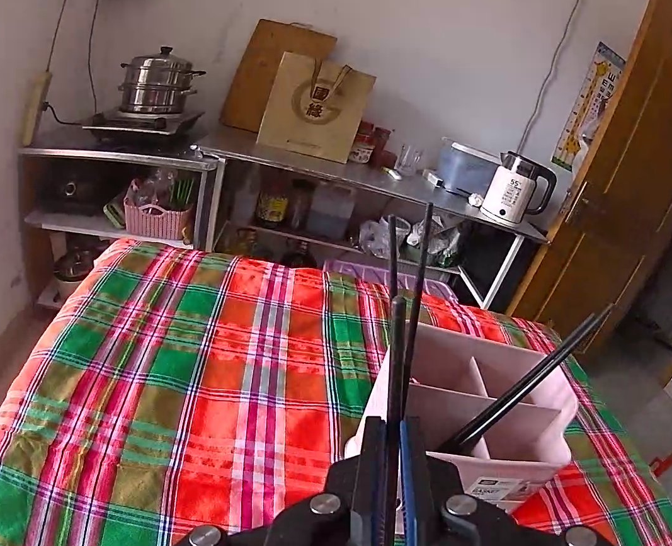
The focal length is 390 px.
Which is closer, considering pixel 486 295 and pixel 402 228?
pixel 486 295

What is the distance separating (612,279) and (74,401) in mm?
1882

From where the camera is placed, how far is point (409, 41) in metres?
1.318

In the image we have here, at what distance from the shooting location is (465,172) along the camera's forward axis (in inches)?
53.73

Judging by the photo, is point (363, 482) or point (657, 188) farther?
point (657, 188)

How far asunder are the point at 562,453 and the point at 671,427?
8.398 feet

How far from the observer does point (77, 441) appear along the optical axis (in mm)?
248

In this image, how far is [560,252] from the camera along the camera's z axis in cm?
129.4

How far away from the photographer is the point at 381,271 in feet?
5.065

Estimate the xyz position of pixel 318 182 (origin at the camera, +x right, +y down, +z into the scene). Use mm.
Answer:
(-71, -347, 1461)

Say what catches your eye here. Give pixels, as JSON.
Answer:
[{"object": "single black chopstick", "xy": [395, 378]}]

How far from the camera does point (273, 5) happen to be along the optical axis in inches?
47.98

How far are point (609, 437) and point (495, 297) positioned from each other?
1.039m

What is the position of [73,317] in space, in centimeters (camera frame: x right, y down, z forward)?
(-30.1, 3.6, 36.4)

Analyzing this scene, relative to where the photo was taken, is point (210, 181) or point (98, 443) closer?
point (98, 443)

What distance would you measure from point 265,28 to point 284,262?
96.4 centimetres

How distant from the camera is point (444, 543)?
0.063 metres

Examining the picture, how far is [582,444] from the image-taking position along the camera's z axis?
1.264 ft
